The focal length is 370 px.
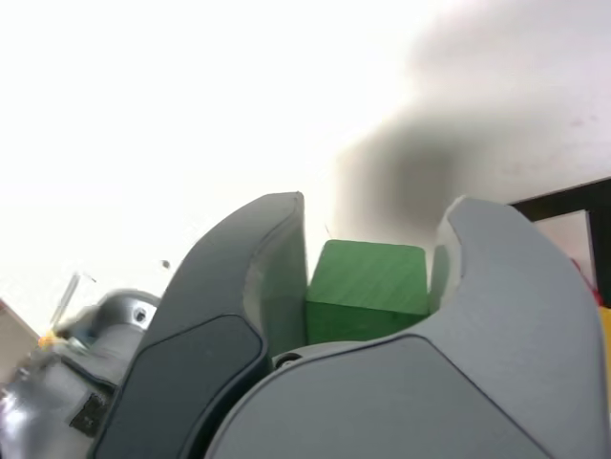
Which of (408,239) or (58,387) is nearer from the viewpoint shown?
(408,239)

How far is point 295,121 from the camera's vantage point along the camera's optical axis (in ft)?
0.768

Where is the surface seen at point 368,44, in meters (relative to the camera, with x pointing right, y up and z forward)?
(0.036, 0.101, 0.203)

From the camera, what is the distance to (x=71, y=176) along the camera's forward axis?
29.5 centimetres

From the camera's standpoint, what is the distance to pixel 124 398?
0.207ft

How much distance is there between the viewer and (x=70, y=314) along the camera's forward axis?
39.7 centimetres

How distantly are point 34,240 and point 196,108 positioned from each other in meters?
0.226

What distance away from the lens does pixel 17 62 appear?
0.251m

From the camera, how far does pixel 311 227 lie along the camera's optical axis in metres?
0.275

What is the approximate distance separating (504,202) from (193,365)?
0.746 ft

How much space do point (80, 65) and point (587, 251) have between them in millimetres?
354

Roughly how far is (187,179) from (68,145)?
0.316 ft

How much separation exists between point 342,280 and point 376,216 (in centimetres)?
14.5

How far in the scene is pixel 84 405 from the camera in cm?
29.0

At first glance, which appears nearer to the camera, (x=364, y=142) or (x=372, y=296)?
(x=372, y=296)

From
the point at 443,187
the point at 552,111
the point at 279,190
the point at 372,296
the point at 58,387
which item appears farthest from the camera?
the point at 58,387

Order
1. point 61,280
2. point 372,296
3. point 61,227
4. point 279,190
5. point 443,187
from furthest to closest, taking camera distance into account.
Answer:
point 61,280 → point 61,227 → point 279,190 → point 443,187 → point 372,296

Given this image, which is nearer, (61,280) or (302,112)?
(302,112)

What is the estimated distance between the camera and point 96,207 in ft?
1.008

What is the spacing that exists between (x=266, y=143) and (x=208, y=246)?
165 millimetres

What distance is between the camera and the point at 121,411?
0.201ft

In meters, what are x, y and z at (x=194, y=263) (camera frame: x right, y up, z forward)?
(-0.026, -0.008, 0.088)

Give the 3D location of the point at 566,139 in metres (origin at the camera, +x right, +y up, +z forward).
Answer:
(0.149, 0.051, 0.208)
